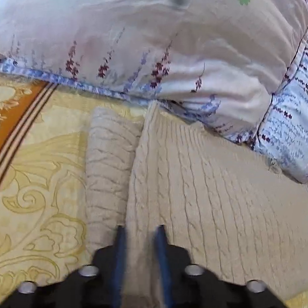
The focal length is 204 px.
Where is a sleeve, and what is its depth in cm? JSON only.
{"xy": [109, 152], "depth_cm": 16.1}
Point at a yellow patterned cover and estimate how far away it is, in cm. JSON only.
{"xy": [10, 182], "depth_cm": 13.0}
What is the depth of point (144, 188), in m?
0.151
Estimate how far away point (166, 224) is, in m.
0.146
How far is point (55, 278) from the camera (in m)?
0.108
